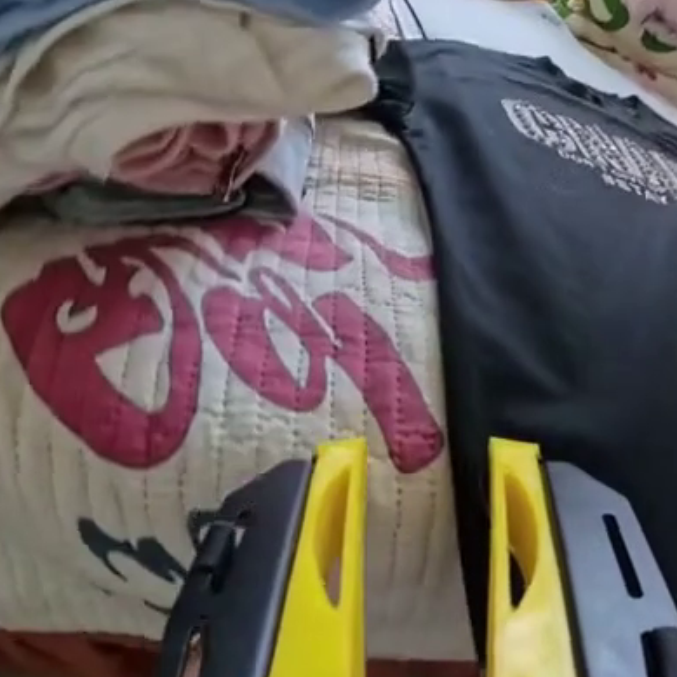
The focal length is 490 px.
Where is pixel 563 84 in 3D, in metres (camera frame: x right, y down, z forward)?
(0.282, -0.355, 0.577)

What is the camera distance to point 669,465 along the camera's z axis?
176mm

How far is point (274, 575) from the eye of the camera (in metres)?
0.079

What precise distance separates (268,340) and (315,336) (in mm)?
20

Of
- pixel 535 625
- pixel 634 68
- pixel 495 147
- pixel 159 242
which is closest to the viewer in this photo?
pixel 535 625

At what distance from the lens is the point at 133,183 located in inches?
9.52

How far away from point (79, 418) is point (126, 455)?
2.3 centimetres

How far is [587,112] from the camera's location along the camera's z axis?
0.515m

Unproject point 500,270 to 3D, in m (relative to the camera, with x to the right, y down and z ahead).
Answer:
(0.085, -0.038, 0.255)

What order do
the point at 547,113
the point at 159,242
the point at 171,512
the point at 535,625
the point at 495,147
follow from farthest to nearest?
the point at 547,113
the point at 495,147
the point at 159,242
the point at 171,512
the point at 535,625

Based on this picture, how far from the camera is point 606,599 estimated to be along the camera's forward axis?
65mm

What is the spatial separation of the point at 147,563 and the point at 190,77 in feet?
0.589

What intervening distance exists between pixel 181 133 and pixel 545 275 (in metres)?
0.196

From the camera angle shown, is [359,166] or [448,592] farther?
[359,166]

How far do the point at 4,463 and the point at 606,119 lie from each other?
65.6 cm

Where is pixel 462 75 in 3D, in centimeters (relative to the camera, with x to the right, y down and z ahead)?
(12.2, -29.2, 49.4)

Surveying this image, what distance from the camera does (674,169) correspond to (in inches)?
18.44

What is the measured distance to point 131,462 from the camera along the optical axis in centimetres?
17.5

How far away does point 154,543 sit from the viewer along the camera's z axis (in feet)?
0.585

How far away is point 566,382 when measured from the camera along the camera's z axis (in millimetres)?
202

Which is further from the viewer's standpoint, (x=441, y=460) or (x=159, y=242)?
(x=159, y=242)

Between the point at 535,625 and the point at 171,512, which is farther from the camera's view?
the point at 171,512

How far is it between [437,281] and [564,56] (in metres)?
0.836
